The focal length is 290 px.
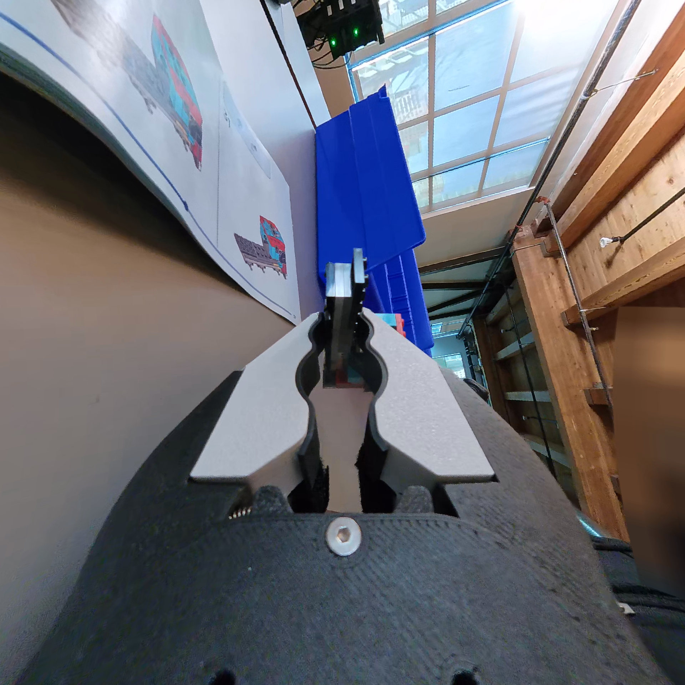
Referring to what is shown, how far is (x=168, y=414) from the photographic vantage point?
0.096 metres

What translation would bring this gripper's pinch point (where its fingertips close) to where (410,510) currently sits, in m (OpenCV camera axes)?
(0.013, 0.049, -0.096)

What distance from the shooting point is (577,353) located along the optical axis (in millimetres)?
4413

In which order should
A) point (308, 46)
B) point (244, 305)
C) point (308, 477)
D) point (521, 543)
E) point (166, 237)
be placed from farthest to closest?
point (308, 46), point (244, 305), point (166, 237), point (308, 477), point (521, 543)

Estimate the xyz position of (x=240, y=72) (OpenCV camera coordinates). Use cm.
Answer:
(-7.0, -18.7, 19.9)

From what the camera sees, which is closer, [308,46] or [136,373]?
[136,373]

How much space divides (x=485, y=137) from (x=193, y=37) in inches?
163.98

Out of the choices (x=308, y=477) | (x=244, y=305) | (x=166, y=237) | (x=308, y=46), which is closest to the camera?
(x=308, y=477)

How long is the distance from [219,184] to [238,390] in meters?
0.107

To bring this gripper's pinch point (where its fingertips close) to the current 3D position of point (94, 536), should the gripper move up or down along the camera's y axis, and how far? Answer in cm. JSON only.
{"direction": "down", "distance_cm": 6.3}

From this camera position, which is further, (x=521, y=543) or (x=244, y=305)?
(x=244, y=305)

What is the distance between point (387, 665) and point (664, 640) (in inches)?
15.27

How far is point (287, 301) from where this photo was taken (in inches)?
7.98

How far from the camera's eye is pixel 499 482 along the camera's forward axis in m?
0.062

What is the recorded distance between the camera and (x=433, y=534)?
5.1cm

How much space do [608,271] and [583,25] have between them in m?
2.704

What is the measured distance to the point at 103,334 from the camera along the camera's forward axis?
0.080 m

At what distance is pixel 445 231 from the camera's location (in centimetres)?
477.9

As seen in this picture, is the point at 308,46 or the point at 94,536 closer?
the point at 94,536

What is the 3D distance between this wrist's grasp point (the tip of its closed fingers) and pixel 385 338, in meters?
0.048

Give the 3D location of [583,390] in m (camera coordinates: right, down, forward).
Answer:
(3.594, 0.711, 4.292)

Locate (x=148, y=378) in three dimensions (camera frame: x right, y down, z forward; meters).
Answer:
(-0.062, 0.011, 0.091)

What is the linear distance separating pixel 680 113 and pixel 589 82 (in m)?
0.767

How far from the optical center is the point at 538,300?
4.752 meters

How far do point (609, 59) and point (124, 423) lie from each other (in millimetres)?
3829

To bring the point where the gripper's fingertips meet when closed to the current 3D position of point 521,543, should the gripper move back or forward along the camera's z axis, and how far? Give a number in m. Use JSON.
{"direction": "back", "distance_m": 0.100}

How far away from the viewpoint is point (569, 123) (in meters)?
2.802
